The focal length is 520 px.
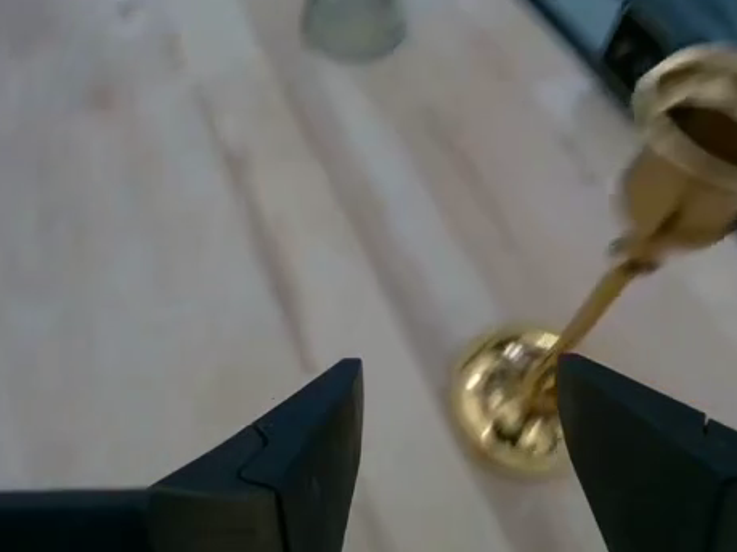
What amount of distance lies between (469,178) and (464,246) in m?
0.045

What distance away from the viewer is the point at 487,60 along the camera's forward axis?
0.332 meters

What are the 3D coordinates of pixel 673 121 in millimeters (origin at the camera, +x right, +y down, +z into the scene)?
(55, -28, 90)

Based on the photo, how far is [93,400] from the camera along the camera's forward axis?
0.225 m

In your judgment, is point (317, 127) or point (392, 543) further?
point (317, 127)

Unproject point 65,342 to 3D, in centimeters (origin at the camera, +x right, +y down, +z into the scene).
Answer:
(-13.4, 3.0, 23.9)

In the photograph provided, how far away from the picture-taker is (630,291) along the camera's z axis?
0.244 metres

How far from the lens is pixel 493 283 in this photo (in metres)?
0.248

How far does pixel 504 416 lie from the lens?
207 millimetres

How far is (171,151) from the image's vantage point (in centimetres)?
29.7

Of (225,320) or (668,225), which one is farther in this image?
(225,320)

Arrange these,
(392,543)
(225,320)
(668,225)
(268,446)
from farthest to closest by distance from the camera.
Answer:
1. (225,320)
2. (392,543)
3. (668,225)
4. (268,446)

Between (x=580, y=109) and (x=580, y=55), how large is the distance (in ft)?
0.172

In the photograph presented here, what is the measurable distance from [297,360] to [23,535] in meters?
0.195

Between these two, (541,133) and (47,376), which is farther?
(541,133)

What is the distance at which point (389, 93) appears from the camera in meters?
0.318

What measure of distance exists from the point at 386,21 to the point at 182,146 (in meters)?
0.149

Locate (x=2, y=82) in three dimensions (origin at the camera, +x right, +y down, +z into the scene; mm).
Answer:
(-220, -116, 329)

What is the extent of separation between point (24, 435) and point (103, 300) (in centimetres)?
6.4

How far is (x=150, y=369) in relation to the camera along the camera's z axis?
0.760ft

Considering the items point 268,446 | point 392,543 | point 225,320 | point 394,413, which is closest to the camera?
point 268,446

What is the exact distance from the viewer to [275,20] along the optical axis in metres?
0.357

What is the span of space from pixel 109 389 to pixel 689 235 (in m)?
0.223
